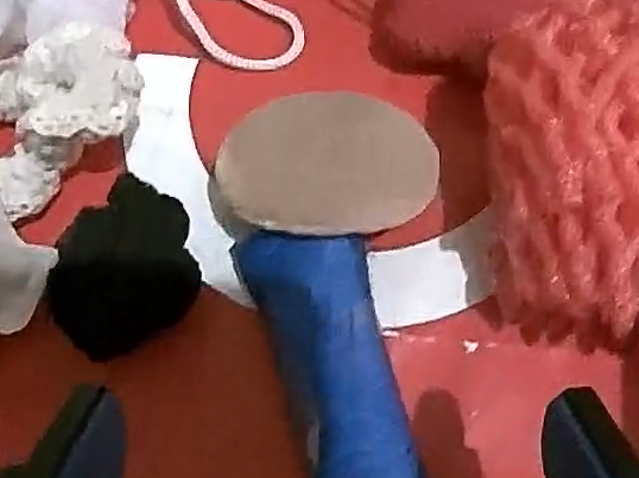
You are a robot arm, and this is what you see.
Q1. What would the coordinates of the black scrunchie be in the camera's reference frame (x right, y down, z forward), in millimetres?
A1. (-45, 14, 156)

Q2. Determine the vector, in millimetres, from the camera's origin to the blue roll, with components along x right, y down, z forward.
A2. (2, 39, 153)

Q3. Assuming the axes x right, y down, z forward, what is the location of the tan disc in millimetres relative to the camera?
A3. (-1, -10, 174)

